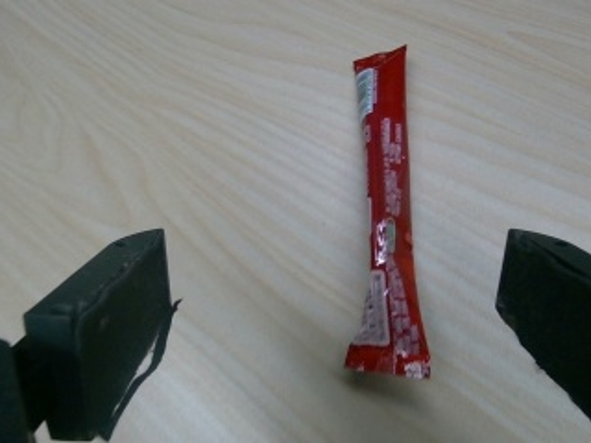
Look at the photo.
Looking at this photo, what's the depth of the spot at pixel column 409, row 285?
14.0 cm
Find the depth of the red sachet near column 386, row 222.
15.2 cm
Where along the depth axis is the spot at pixel column 490, row 35, counting from the camera?
20.0 cm
how far apart the spot at pixel column 490, row 35 and the red sachet near column 386, row 222
12.3 cm
Quick one: the spot at pixel column 237, row 338 or the spot at pixel column 366, row 353, which is farther out from the camera?
the spot at pixel column 237, row 338
closer one? the spot at pixel column 349, row 176 / the spot at pixel column 37, row 371
the spot at pixel column 37, row 371
How far away from the viewer does the spot at pixel column 60, row 251 sit?
18.3 cm
